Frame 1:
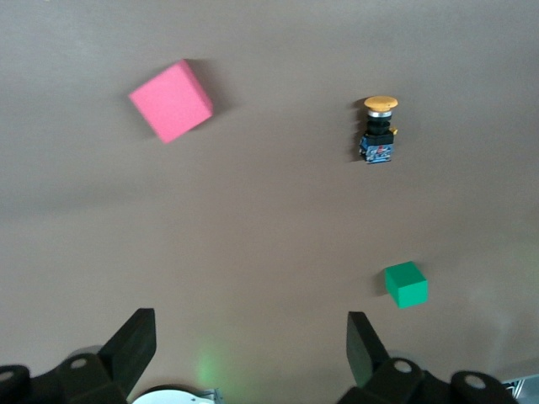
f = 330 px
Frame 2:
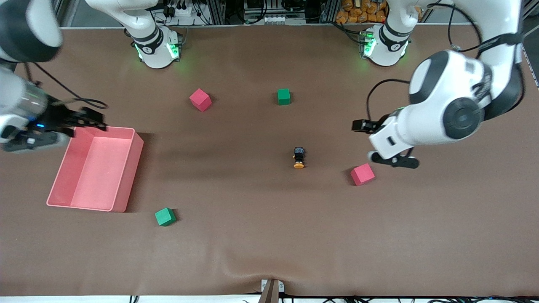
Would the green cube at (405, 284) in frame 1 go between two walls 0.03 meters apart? no
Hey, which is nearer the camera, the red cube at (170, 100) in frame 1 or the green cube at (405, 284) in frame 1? red cube
